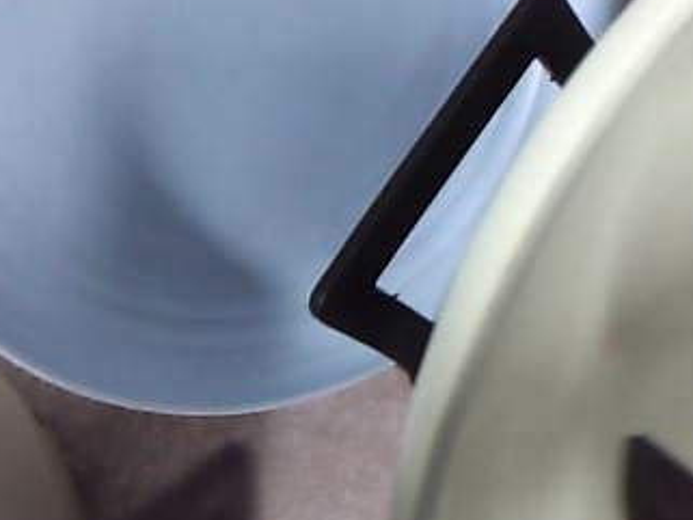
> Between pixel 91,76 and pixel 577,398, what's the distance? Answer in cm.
Roughly 16 centimetres in a straight line.
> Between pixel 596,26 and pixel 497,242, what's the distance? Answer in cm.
Roughly 19 centimetres in a straight line.
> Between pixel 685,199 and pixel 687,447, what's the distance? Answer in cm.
Roughly 4 centimetres in a straight line.
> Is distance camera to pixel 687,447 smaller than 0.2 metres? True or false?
true
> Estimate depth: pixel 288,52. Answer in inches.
Somewhere near 10 inches.
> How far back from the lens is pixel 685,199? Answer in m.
Looks like 0.13 metres.
